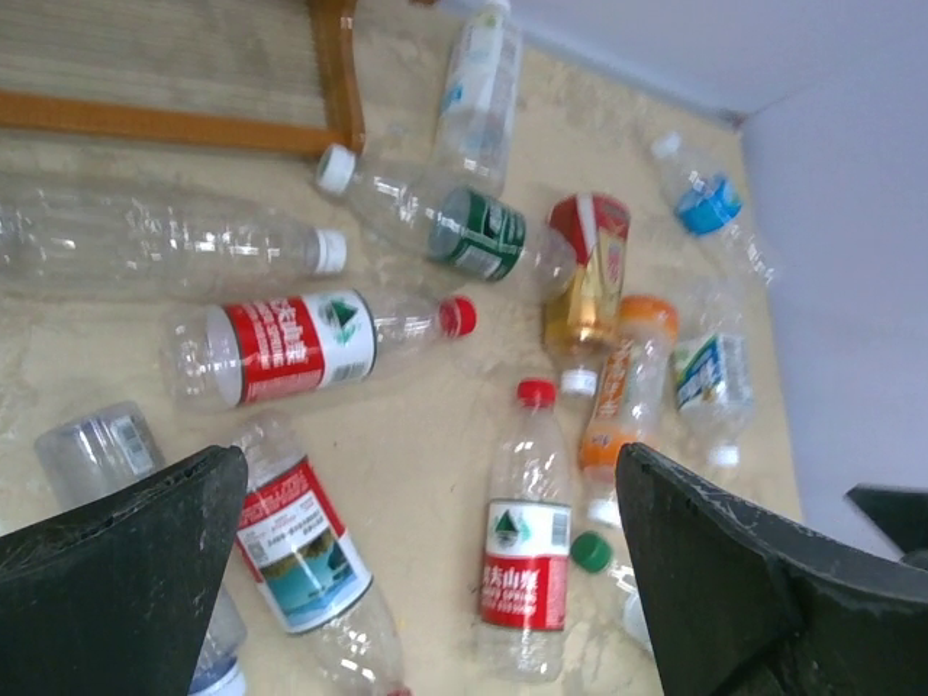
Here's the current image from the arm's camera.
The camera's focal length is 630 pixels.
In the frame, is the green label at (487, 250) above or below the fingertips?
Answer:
Above.
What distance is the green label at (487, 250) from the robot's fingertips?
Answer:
Approx. 36 centimeters.
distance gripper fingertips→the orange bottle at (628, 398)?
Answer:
Approx. 43 centimeters.
